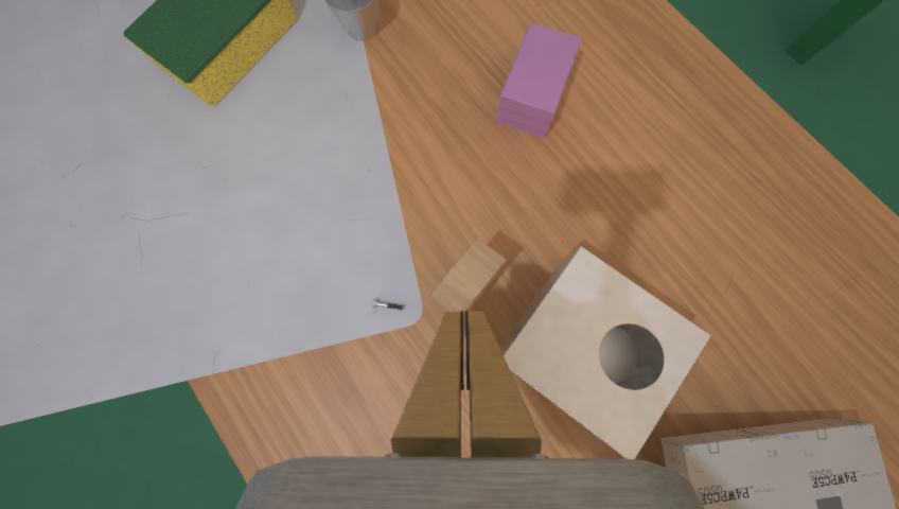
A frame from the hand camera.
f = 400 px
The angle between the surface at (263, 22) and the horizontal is 89 deg.
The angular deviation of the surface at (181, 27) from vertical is 90 deg.
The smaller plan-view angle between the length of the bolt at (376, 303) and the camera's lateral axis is 9 deg.
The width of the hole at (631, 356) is 0.040 m.
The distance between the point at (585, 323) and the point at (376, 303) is 0.151 m.
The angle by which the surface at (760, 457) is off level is 10 deg.
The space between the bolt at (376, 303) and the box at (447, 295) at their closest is 0.024 m.
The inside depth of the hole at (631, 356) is 0.037 m.
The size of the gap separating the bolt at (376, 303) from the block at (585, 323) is 0.076 m.
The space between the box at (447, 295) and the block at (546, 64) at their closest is 0.117 m.
